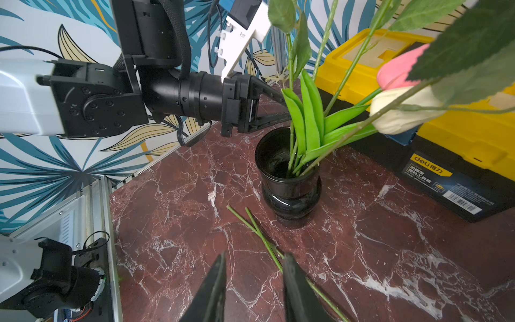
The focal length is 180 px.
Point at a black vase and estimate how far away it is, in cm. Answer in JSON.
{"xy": [292, 196], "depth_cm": 26.3}
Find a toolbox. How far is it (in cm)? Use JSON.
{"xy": [453, 156], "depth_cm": 25.9}
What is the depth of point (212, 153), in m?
0.540
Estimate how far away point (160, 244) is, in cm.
41.3
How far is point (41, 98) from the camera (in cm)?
16.3
